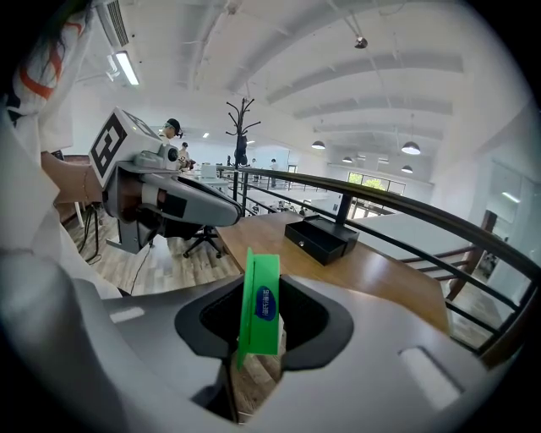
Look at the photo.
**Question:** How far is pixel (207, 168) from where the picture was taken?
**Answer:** 7.6 ft

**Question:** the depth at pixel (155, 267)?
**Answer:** 3.5 ft

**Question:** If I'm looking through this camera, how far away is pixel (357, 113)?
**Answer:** 9.9 ft

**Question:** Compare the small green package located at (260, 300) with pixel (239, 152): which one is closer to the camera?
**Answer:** The small green package located at (260, 300)

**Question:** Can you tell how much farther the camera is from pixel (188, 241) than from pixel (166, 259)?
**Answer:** 1.3 ft

